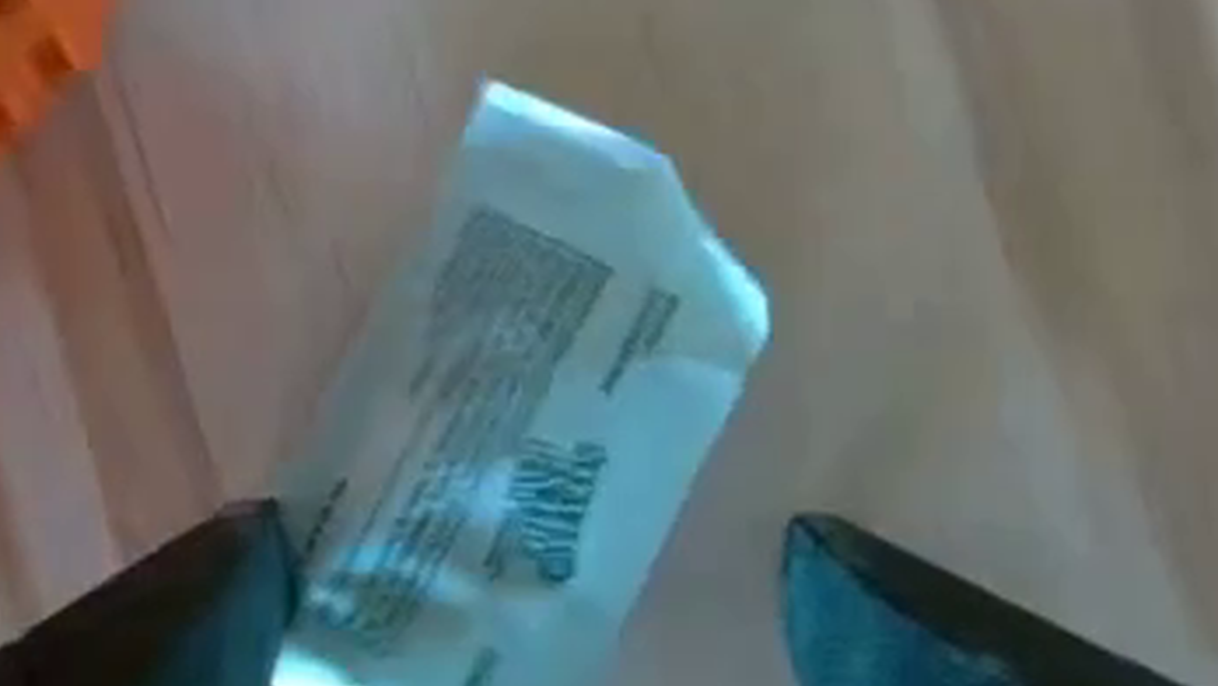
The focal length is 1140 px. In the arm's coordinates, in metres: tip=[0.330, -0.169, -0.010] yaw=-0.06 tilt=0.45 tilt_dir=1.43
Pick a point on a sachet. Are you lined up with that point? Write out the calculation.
Sachet: at (509, 435)
Going straight down, the gripper lands at: (550, 572)
Gap right in the picture ≈ -0.005 m
Gap up in the picture ≈ 0.013 m
Picture right, in the arm's axes = (cos(yaw), sin(yaw)) = (cos(-0.06), sin(-0.06)) = (0.998, -0.060)
Picture up, in the arm's axes = (-sin(yaw), cos(yaw)) = (0.060, 0.998)
Move = gap right * picture right + gap up * picture up = -0.005 * (0.998, -0.060) + 0.013 * (0.060, 0.998) = (-0.004, 0.013) m
Target = tip + move = (0.330, -0.169) + (-0.004, 0.013) = (0.326, -0.156) m
Length of the move = sqrt((-0.004)^2 + 0.013^2) = 0.014 m
Lined up (within 0.02 m)? 0.014 < 0.02, so yes
